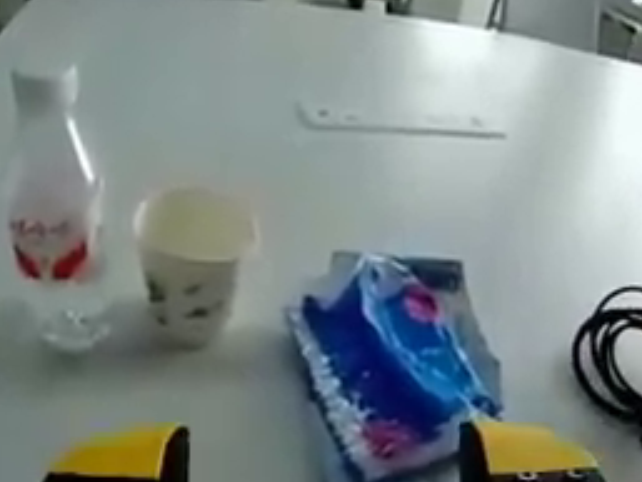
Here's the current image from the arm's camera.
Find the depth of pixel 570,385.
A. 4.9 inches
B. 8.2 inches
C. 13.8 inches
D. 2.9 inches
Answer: C. 13.8 inches
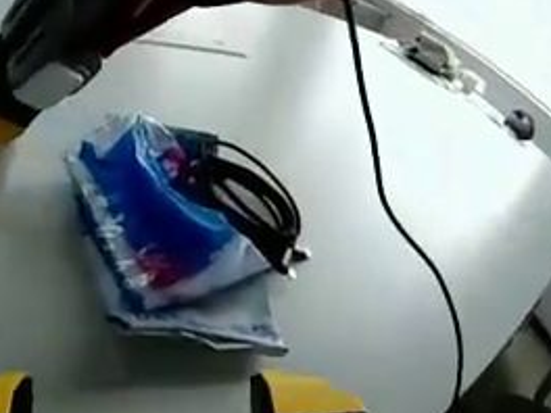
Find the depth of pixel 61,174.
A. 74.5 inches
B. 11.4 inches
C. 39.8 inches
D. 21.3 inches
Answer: B. 11.4 inches
